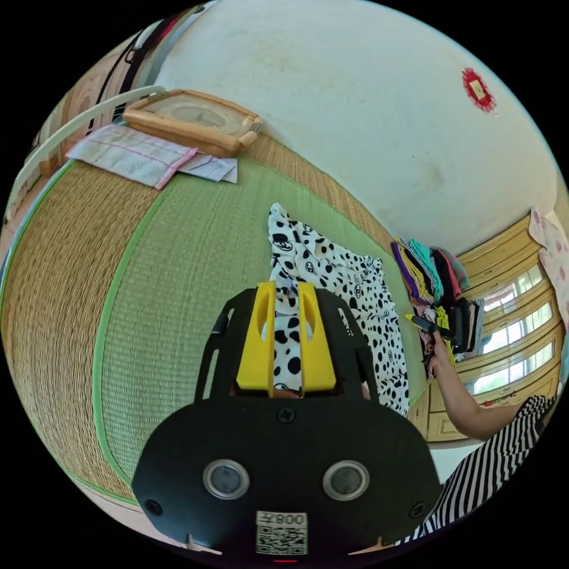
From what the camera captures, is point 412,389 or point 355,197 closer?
point 412,389

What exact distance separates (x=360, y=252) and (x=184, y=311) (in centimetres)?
59.6

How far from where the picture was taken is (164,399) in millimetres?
151

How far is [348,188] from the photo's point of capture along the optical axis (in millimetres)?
762

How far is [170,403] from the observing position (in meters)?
0.15

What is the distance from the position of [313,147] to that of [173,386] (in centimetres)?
89.7

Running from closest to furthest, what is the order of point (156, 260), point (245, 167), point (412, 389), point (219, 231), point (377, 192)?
point (156, 260) → point (219, 231) → point (245, 167) → point (412, 389) → point (377, 192)

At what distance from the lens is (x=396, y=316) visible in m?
0.58

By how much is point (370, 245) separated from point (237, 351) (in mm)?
770

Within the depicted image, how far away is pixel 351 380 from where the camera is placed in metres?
0.06

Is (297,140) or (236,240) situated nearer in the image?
(236,240)

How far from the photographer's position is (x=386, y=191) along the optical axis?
737 mm

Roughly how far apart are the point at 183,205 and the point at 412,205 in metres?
1.19

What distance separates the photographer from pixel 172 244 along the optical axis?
219mm

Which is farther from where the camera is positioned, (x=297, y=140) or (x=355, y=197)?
(x=355, y=197)

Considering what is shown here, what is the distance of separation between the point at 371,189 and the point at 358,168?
0.524 ft

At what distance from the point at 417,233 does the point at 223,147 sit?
1.38 m

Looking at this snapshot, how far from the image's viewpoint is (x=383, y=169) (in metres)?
0.62

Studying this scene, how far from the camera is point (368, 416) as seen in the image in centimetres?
4.4

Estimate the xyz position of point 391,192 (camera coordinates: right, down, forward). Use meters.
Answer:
(0.604, -0.551, 0.740)

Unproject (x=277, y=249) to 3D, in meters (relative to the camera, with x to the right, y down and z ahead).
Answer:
(-0.015, -0.078, 0.322)

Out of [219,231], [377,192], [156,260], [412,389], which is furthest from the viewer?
[377,192]

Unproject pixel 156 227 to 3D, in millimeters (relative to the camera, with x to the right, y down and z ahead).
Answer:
(-206, -99, 209)
